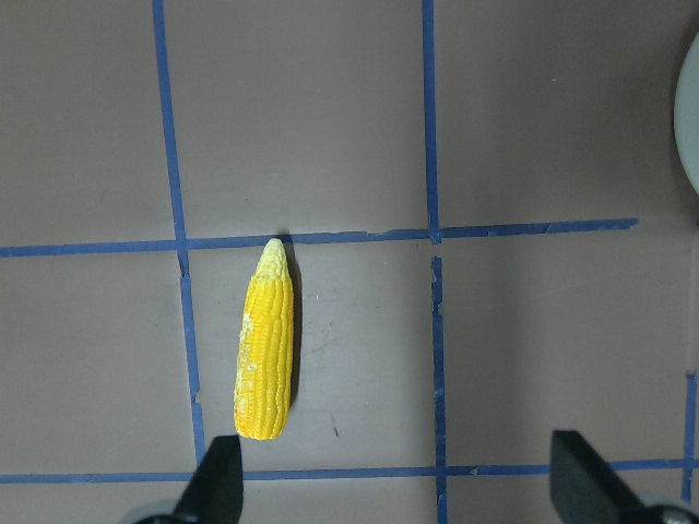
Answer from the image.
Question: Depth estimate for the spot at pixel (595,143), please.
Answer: 0.451m

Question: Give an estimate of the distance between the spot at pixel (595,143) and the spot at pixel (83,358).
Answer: 0.526m

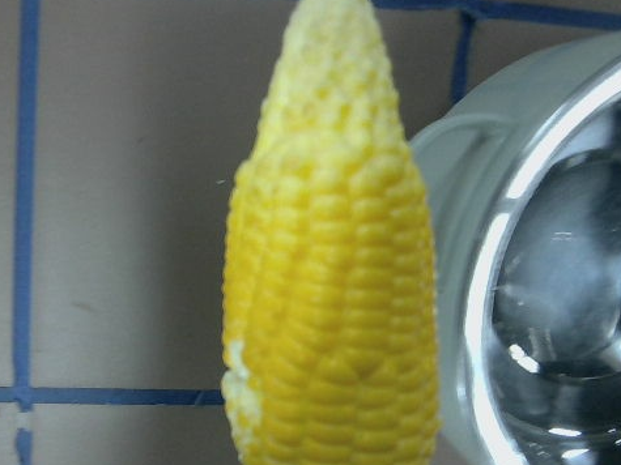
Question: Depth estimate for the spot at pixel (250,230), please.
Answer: 0.118m

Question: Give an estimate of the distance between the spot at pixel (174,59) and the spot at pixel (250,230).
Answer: 0.251m

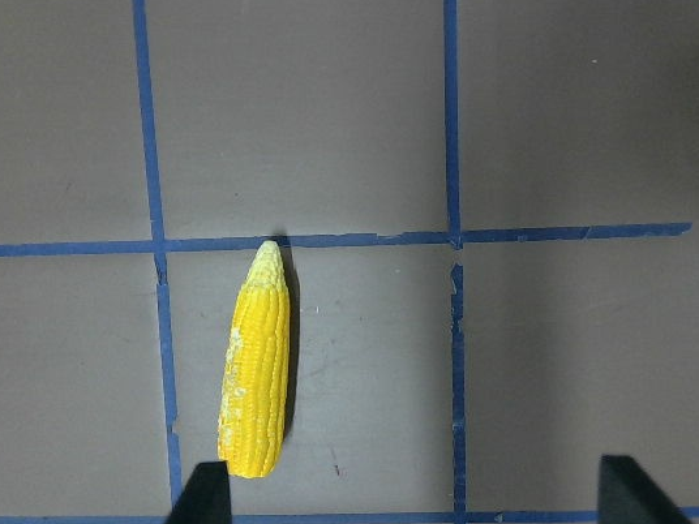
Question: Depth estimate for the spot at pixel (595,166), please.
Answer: 0.465m

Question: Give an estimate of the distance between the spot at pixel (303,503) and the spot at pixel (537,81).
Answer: 0.394m

